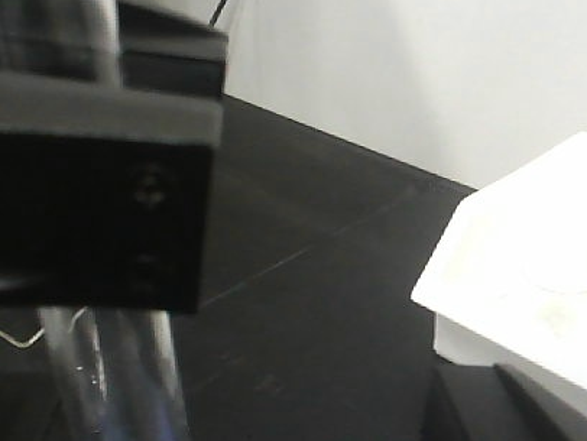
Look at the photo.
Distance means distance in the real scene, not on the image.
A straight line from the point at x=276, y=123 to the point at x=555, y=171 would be 43.0 centimetres long.
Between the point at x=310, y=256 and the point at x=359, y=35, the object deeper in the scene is the point at x=359, y=35.
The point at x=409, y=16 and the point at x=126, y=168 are 73.2 centimetres apart.
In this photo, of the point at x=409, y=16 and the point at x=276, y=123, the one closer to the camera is the point at x=409, y=16.
